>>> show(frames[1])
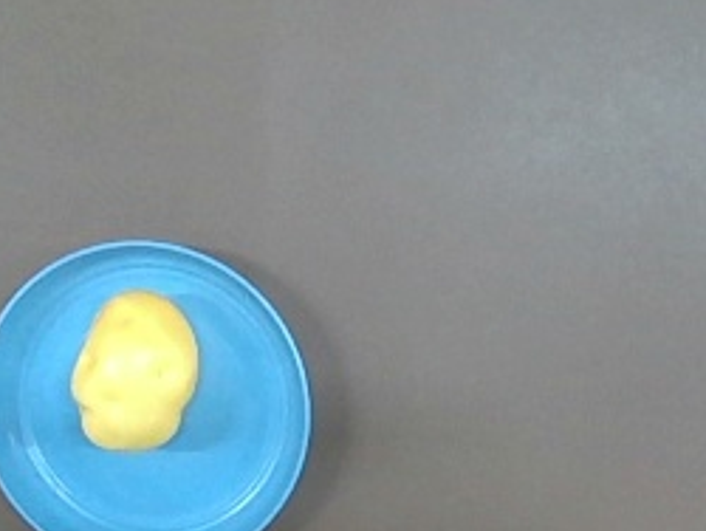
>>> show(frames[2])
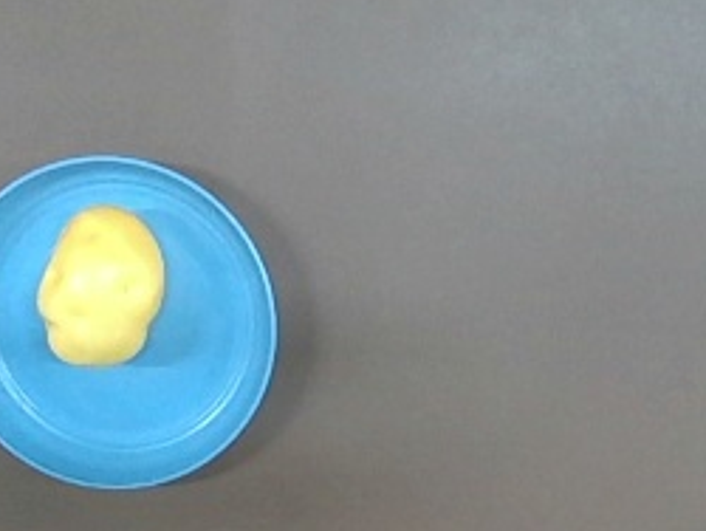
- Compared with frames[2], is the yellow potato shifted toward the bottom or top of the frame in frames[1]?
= bottom
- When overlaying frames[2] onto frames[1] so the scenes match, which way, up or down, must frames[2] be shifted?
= down
